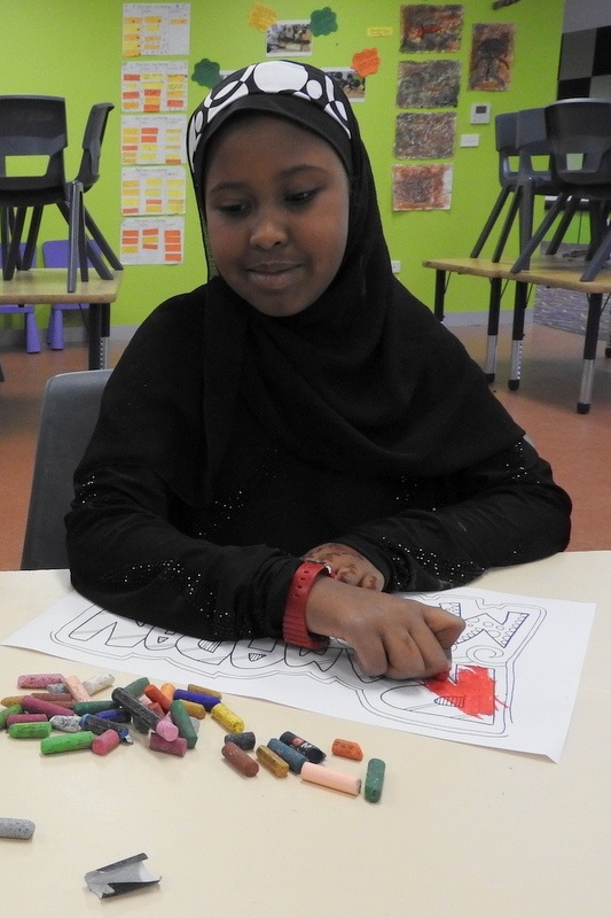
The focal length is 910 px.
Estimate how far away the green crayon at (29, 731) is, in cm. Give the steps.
Edge pixels: (7, 731), (51, 730)
Real size ≈ 3.0 cm
Apparent size = √((51 - 7)² + (731 - 730)²) = 44 px
Depth = focal length · real size / apparent size = 910 · 3.0 / 44 = 62.0 cm
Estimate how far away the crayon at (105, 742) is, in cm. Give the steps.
Edge pixels: (92, 752), (118, 735)
Real size ≈ 2.1 cm
Apparent size = √((118 - 92)² + (752 - 735)²) = 31 px
Depth = focal length · real size / apparent size = 910 · 2.1 / 31 = 61.6 cm
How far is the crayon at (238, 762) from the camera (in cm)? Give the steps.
Edge pixels: (223, 745), (256, 776)
Real size ≈ 3.0 cm
Apparent size = √((256 - 223)² + (776 - 745)²) = 45 px
Depth = focal length · real size / apparent size = 910 · 3.0 / 45 = 60.7 cm
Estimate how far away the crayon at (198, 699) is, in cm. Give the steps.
Edge pixels: (175, 690), (218, 704)
Real size ≈ 3.4 cm
Apparent size = √((218 - 175)² + (704 - 690)²) = 45 px
Depth = focal length · real size / apparent size = 910 · 3.4 / 45 = 68.8 cm
